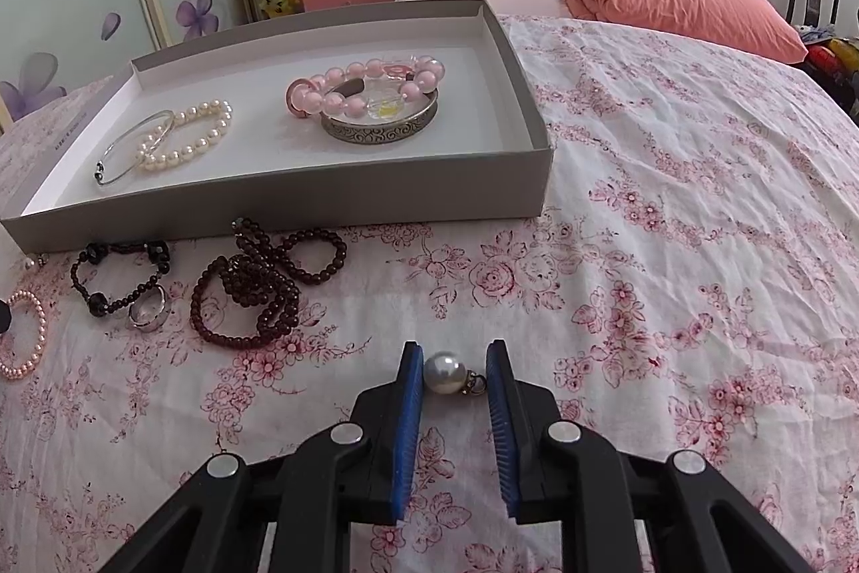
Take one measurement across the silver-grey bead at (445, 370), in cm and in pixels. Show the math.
True size ~ 1.3 cm
Edge pixels: (445, 351), (445, 394)
Size in the image = 394 - 351 = 43 px
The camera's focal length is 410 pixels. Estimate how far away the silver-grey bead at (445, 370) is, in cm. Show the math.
Depth = focal length * true size / size in the image = 410 * 1.3 / 43 = 12.4 cm
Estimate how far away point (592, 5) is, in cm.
104.2
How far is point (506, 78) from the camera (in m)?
0.22
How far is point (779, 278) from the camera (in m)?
0.15
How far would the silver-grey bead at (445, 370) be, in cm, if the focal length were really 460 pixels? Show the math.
Depth = focal length * true size / size in the image = 460 * 1.3 / 43 = 13.9 cm
